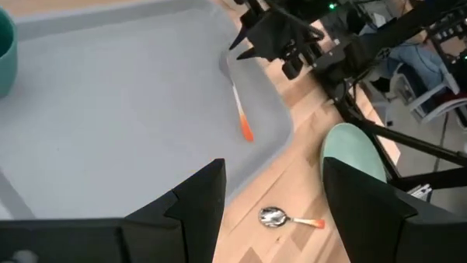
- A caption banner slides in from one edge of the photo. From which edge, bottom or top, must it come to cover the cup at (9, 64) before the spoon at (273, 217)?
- Top.
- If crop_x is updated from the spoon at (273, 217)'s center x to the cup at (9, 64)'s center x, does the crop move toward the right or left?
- Left.
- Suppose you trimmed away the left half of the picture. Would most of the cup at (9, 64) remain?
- No.
